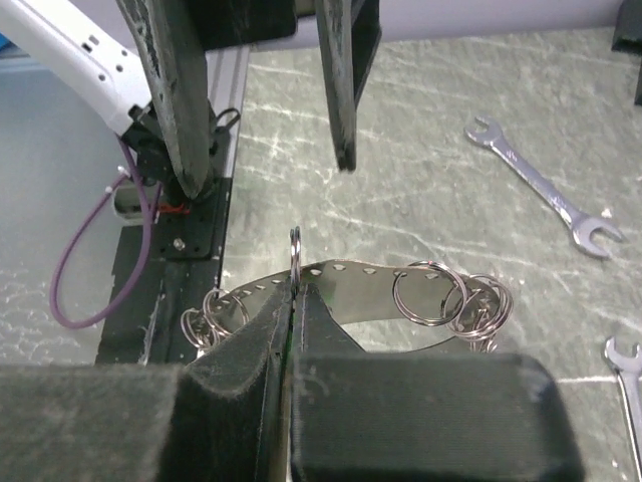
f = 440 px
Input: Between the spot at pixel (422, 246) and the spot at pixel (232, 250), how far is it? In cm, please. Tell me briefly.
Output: They're about 22 cm apart.
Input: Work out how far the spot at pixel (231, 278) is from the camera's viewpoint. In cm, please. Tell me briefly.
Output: That's 48 cm.
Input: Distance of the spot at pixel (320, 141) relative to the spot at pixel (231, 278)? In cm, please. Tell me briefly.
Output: Approximately 22 cm.
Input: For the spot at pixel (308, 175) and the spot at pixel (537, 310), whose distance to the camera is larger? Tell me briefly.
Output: I'd go with the spot at pixel (308, 175).
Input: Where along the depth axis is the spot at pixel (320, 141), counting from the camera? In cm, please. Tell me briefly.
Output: It's about 57 cm away.
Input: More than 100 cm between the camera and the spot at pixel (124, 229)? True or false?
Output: False
